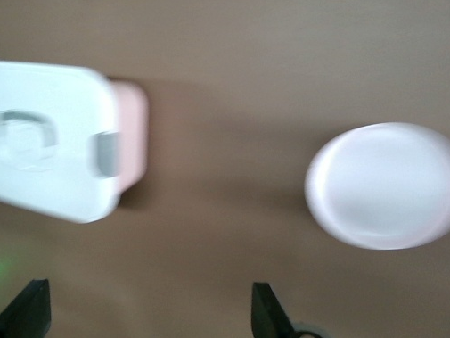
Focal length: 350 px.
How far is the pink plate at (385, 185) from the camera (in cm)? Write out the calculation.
Actual size ≈ 18.5 cm
Edges: (382, 123), (382, 250)
Apparent size = 250 − 123 = 127 px
Distance = focal length × actual size / apparent size = 350 × 18.5 / 127 = 51.0 cm
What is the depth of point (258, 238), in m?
0.597
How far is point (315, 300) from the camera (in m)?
0.579
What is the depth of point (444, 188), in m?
0.460
